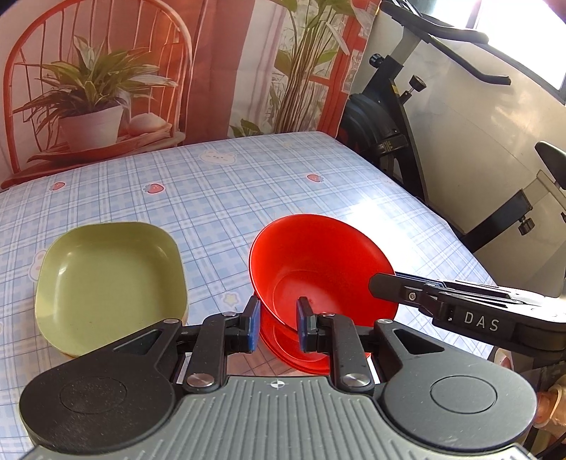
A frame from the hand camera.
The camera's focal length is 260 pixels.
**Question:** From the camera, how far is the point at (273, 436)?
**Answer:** 4.2cm.

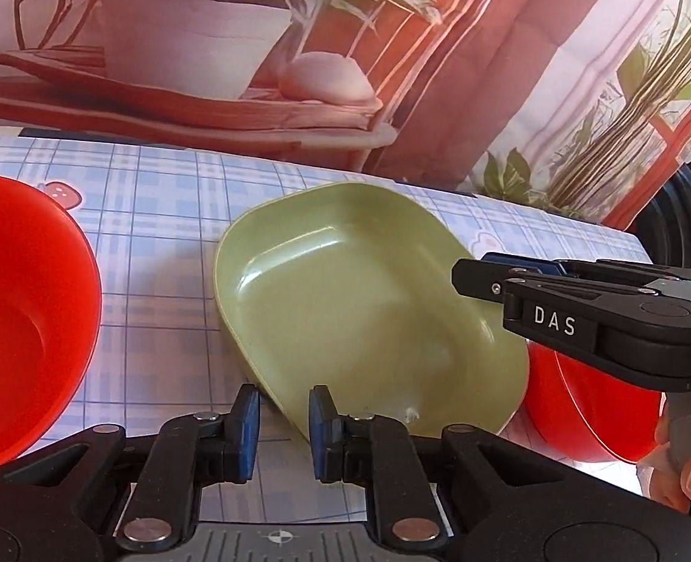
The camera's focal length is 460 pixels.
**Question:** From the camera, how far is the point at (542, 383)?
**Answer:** 22.0cm.

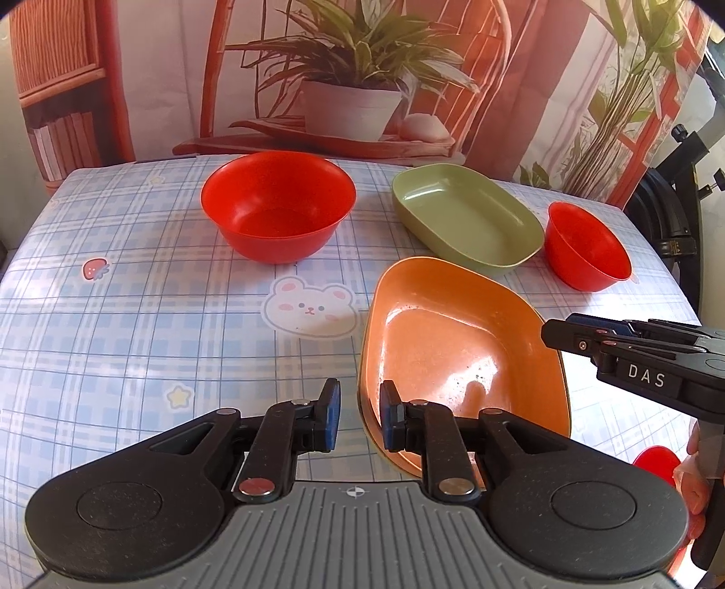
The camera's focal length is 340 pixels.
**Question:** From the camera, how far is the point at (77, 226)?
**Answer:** 25.1cm.

